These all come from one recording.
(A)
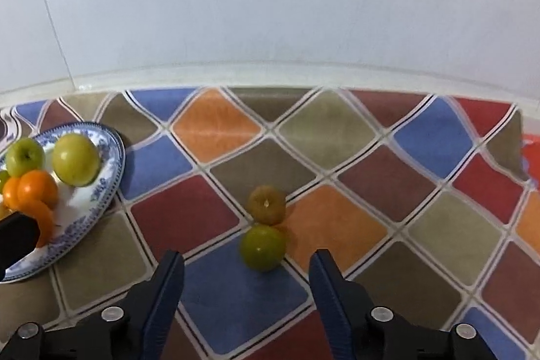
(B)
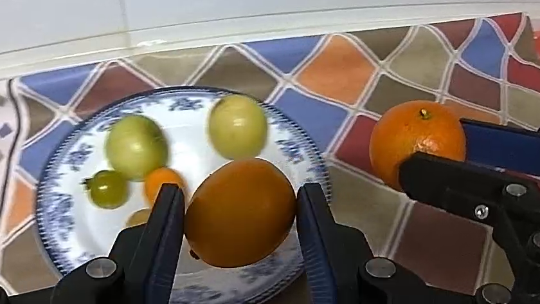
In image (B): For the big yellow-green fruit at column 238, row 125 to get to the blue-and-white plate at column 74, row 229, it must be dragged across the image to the left.
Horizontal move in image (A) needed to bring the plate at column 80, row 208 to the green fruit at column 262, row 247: right.
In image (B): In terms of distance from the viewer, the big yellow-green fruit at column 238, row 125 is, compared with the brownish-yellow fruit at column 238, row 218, farther.
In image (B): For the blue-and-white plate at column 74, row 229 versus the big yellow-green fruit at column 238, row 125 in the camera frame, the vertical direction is down.
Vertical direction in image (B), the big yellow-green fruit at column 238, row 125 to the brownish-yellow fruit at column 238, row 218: down.
